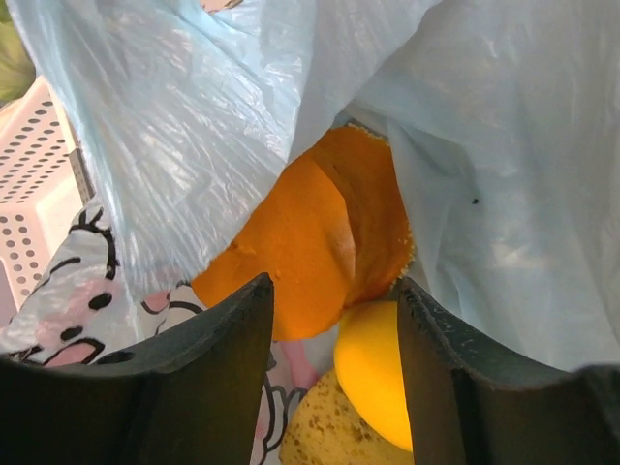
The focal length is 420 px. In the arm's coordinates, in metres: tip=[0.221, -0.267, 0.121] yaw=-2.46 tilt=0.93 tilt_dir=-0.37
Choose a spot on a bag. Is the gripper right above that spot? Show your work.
Bag: at (567, 111)
Going straight down, the gripper lands at: (448, 247)
Gap right in the image ≈ 0.057 m
Gap up in the image ≈ 0.071 m
Image right, in the arm's axes = (cos(yaw), sin(yaw)) = (cos(-2.46), sin(-2.46)) = (-0.777, -0.630)
Image up, in the arm's axes = (-sin(yaw), cos(yaw)) = (0.630, -0.777)
Move = gap right · image right + gap up · image up = 0.057 · (-0.777, -0.630) + 0.071 · (0.630, -0.777) = (0.000, -0.091) m
New position = tip + move = (0.221, -0.267) + (0.000, -0.091) = (0.221, -0.358) m
Length of the move = √(0.000² + (-0.091)²) = 0.091 m
Lined up (within 0.02 m)? 0.091 ≥ 0.02, so no
